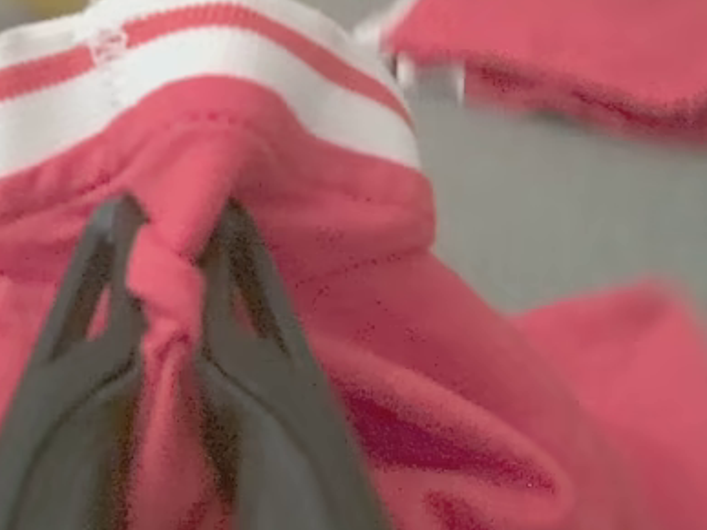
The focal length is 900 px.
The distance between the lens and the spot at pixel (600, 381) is 22.5 centimetres.
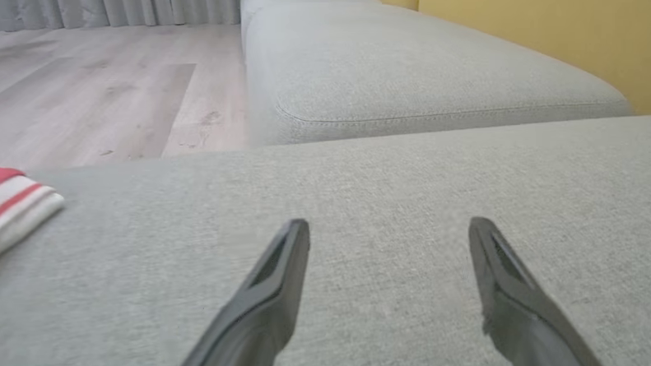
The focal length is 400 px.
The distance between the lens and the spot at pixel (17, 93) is 178.8 centimetres.
